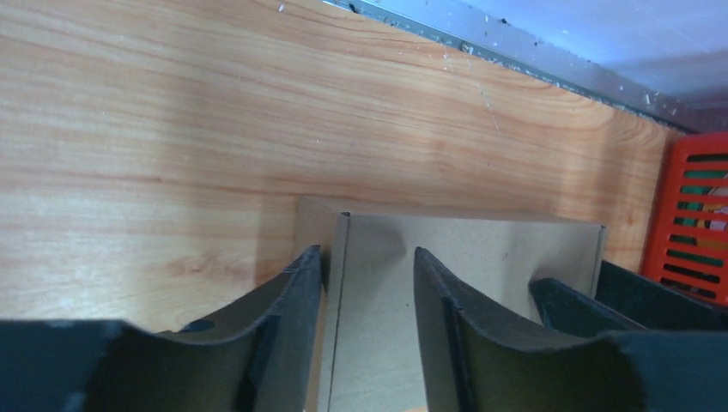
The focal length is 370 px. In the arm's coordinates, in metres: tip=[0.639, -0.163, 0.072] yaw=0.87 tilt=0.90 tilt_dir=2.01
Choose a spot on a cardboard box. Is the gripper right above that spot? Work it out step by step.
Cardboard box: pixel (501, 248)
Where the gripper would land: (367, 252)
Gap right in the picture ≈ 0.074 m
Gap up in the picture ≈ -0.004 m
Picture right, in the arm's axes = (cos(yaw), sin(yaw)) = (cos(0.87), sin(0.87)) = (0.645, 0.764)
Picture up, in the arm's axes = (-sin(yaw), cos(yaw)) = (-0.764, 0.645)
Move = gap right · picture right + gap up · picture up = 0.074 · (0.645, 0.764) + (-0.004) · (-0.764, 0.645) = (0.051, 0.054) m
Goal = tip + move = (0.639, -0.163) + (0.051, 0.054) = (0.690, -0.109) m
Distance to move = √(0.051² + 0.054²) = 0.074 m
Lined up (within 0.02 m)? 0.074 ≥ 0.02, so no
